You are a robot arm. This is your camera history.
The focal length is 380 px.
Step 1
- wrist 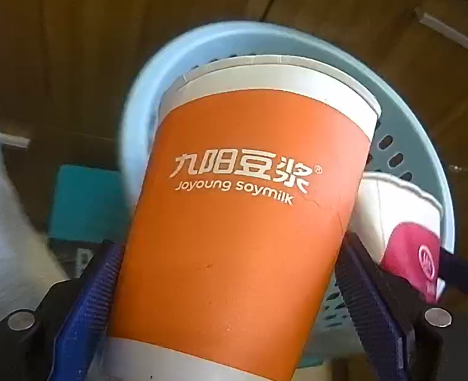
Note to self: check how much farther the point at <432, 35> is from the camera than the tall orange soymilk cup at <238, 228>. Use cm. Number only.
22.1

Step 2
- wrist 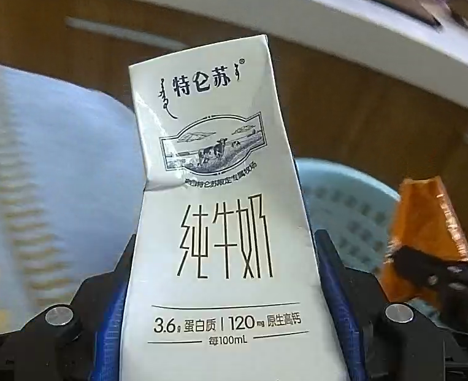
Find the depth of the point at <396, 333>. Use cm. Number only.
7.3

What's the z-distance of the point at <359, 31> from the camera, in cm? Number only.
33.8

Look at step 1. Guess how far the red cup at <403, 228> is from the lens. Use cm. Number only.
15.2

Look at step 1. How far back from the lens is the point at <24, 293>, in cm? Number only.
11.3

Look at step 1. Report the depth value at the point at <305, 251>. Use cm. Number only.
10.0

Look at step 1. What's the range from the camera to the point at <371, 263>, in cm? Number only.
10.0

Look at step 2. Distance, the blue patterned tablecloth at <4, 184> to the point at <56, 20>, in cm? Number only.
25.4

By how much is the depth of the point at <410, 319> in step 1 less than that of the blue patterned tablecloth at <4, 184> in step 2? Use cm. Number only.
14.4

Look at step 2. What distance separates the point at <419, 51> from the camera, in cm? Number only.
34.1

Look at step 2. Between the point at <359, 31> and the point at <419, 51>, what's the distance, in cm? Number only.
7.1

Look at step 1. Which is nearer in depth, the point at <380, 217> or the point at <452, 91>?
point at <380, 217>

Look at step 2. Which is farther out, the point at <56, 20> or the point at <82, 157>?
point at <56, 20>

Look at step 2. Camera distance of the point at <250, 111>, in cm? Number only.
12.5

